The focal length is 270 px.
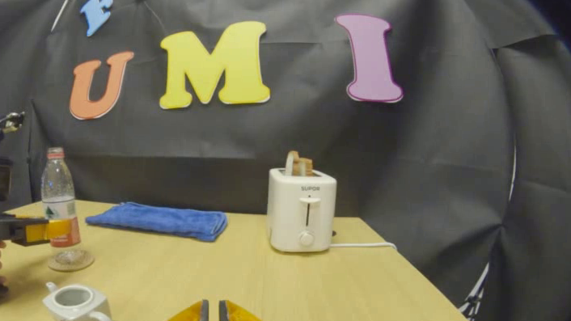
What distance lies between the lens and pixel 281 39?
2.242ft

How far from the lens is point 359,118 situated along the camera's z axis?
0.658 m

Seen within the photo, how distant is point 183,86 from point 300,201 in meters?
0.558

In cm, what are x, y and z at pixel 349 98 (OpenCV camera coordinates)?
(17.5, -18.5, 64.9)

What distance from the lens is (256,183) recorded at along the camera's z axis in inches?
28.24

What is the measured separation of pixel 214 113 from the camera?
726mm

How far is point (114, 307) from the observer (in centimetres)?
22.5

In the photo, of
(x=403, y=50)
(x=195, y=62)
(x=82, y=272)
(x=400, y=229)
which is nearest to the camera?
(x=82, y=272)

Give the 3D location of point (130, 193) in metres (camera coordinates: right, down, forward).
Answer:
(-0.513, 0.118, 0.741)

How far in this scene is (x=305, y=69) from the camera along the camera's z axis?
670 mm

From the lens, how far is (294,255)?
48.0 centimetres

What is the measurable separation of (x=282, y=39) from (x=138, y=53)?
52.3cm

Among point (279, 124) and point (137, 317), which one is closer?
point (137, 317)

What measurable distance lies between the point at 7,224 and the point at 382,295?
53.8 cm

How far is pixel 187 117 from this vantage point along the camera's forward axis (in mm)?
734

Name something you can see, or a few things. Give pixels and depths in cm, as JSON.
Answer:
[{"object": "desk", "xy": [345, 306], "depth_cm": 30.0}, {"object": "lidless teapot", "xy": [78, 311], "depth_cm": 14.0}, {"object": "blue cloth", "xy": [158, 219], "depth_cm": 55.3}]

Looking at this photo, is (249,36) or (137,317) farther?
(249,36)

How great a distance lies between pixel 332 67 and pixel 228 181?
466mm
